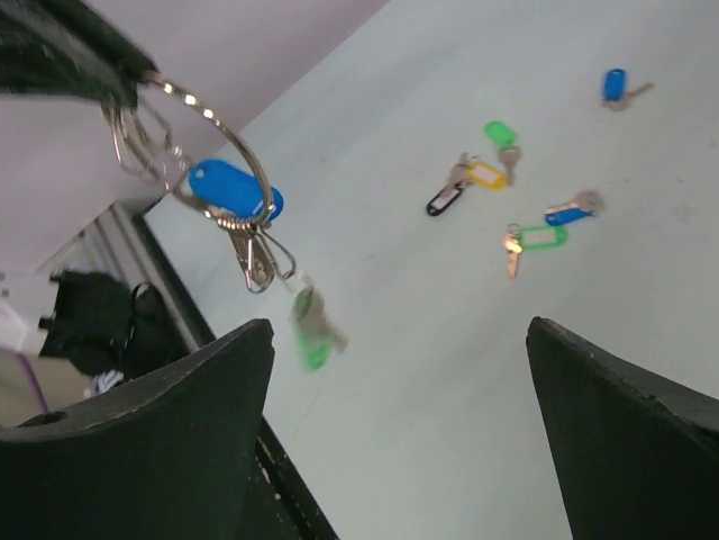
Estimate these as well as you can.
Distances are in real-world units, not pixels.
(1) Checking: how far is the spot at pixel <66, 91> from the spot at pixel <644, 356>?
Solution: 16.6 inches
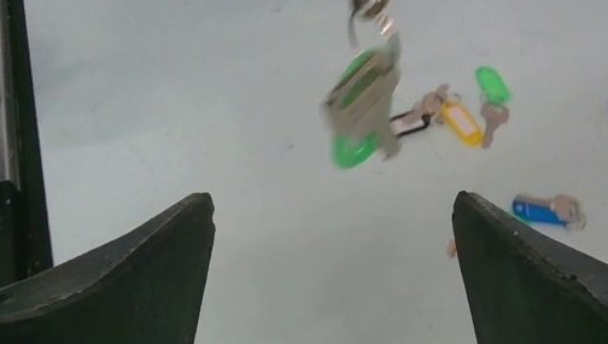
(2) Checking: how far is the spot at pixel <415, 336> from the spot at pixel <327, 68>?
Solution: 10.0 inches
